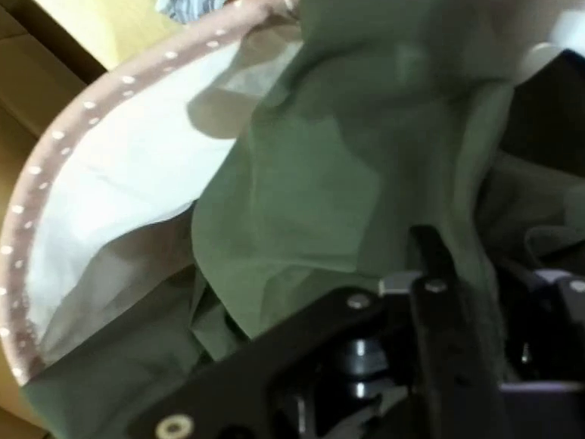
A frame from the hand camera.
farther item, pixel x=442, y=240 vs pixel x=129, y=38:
pixel x=129, y=38
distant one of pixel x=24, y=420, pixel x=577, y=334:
pixel x=24, y=420
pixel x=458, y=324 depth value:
103mm
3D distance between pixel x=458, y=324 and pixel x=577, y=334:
21mm
